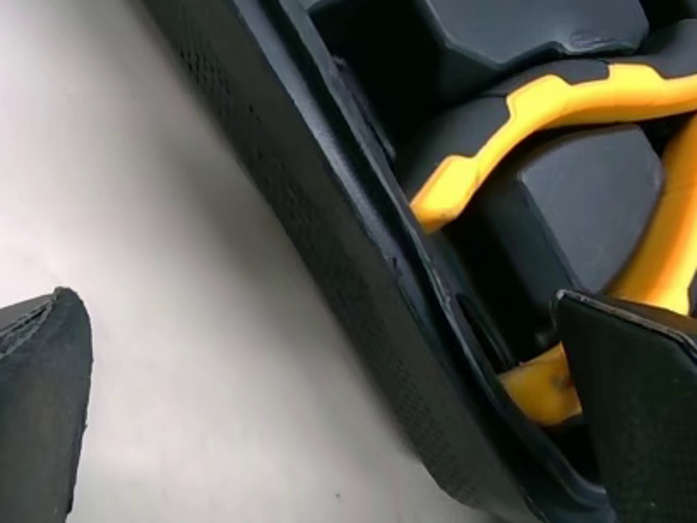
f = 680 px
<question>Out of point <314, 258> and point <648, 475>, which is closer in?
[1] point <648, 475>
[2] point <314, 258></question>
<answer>1</answer>
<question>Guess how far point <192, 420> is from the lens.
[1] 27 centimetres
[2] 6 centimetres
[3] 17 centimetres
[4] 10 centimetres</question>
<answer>4</answer>
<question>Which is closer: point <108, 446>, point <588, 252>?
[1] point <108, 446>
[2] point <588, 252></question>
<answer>1</answer>
